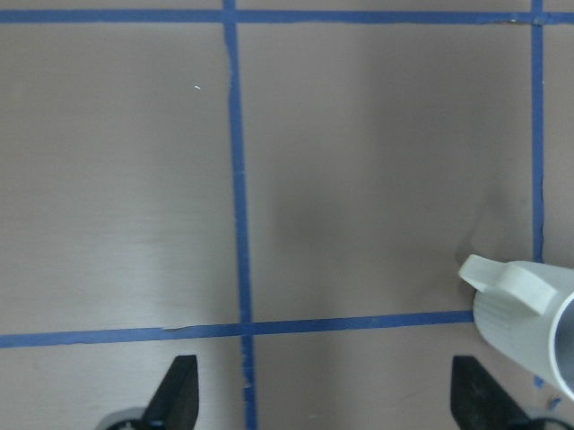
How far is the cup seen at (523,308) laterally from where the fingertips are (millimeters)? Right 140 millimeters
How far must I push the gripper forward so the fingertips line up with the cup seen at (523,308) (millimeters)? 112 millimeters
